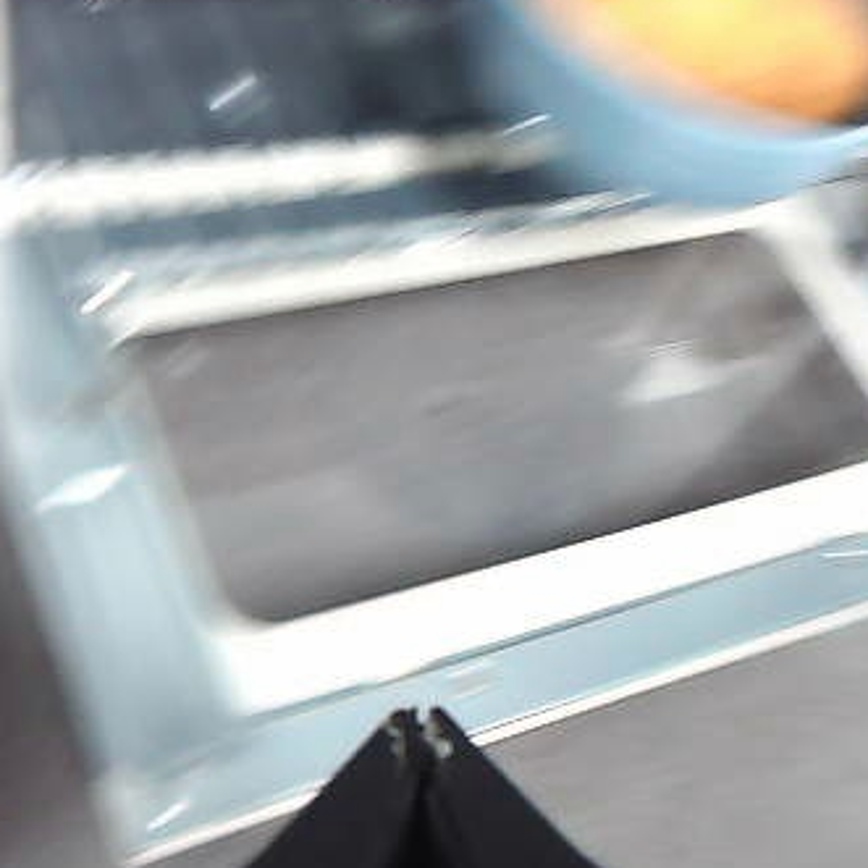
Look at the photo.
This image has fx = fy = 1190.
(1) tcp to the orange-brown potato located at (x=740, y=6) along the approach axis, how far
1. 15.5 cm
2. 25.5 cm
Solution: 2
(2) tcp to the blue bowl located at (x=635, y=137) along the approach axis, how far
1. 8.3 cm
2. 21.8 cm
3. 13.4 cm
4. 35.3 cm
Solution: 2
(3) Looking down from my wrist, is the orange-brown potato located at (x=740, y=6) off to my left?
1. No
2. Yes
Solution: 1
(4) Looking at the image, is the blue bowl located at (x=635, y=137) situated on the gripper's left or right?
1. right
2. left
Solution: 1
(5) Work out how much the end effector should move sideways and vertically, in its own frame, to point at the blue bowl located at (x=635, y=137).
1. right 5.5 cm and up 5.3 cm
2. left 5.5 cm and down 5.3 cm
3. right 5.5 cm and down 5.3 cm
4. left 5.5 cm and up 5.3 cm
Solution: 1
